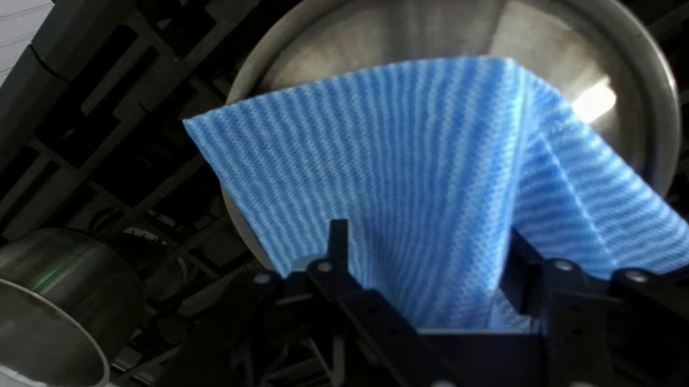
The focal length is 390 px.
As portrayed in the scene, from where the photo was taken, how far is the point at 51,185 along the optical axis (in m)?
0.353

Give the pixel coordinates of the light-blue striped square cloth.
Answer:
(420, 161)

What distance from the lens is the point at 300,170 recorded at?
176mm

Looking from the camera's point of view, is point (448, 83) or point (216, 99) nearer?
point (448, 83)

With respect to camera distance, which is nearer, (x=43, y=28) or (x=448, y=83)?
(x=448, y=83)

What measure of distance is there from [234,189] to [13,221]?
0.351 m

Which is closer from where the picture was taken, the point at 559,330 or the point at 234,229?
the point at 559,330

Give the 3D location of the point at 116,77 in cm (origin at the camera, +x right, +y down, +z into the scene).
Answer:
(-16.5, -8.5, 28.3)

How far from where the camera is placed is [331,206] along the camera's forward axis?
0.602 ft

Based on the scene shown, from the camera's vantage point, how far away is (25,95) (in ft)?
0.941

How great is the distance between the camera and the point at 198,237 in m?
0.353

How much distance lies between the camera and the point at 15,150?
0.321 metres

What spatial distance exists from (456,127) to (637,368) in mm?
89

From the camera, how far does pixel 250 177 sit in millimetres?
178

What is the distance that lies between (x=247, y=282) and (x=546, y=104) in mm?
119

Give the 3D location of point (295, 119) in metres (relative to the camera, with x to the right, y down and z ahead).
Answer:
(-0.021, -0.032, 0.164)

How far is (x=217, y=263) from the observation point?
38.6 centimetres

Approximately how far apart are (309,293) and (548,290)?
6.6 centimetres
